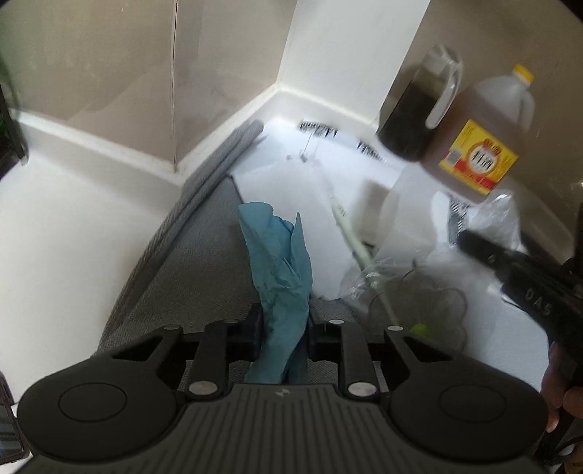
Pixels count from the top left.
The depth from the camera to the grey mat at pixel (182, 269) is 8 in.
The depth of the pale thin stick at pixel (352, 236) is 10 in.
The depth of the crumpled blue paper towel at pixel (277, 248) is 6 in.
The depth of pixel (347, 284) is 9 in.
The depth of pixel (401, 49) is 9 in.
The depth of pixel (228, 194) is 9 in.
